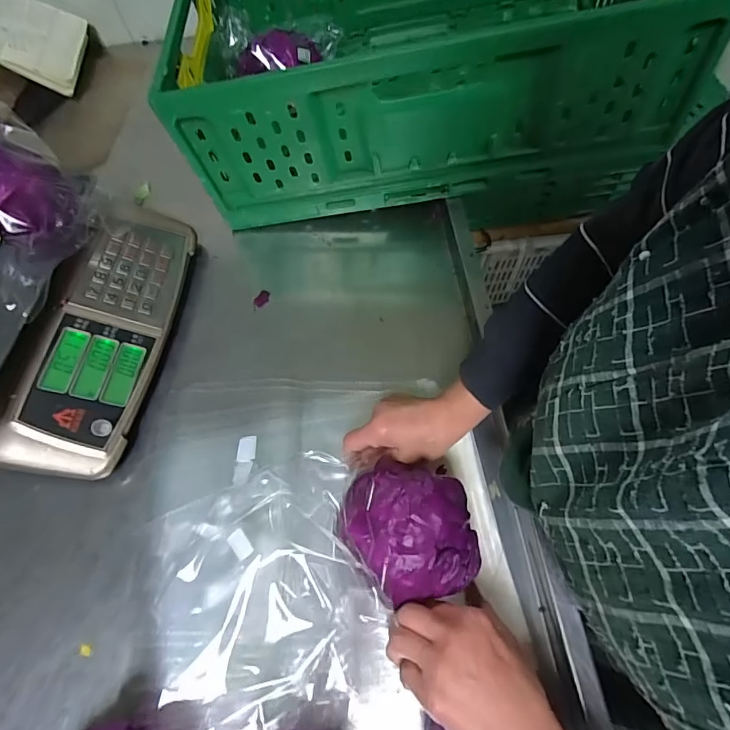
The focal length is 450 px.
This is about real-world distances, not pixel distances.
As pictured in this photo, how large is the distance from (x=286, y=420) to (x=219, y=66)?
1.824ft

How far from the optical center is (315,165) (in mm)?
541

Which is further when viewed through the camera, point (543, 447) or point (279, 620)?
point (279, 620)

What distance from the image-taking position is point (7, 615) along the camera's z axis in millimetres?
460

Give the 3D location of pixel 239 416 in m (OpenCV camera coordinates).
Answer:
(-0.144, 0.056, 0.521)

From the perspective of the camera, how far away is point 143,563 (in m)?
0.474

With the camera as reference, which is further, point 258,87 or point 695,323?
point 258,87

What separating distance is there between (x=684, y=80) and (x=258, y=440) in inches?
23.76

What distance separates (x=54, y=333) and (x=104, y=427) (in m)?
0.120

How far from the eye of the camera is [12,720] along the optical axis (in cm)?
43.1

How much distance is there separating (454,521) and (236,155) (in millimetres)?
465

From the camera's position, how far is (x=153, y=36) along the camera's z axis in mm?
861

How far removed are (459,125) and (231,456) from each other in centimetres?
45.8

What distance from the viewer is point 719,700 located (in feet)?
0.615

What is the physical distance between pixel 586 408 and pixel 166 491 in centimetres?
43.2

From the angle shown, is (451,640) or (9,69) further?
(9,69)

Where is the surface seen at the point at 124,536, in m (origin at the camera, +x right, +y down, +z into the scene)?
(-0.249, 0.174, 0.483)

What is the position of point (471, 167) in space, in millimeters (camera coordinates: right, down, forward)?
(137, -256, 555)

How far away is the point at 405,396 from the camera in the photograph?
0.476 m

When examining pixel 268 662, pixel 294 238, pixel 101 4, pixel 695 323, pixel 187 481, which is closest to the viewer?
pixel 695 323

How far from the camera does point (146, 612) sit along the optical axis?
456 millimetres

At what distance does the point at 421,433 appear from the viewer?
43.2 centimetres

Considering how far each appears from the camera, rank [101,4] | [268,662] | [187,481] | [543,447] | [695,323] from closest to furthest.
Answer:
[695,323] → [543,447] → [268,662] → [187,481] → [101,4]
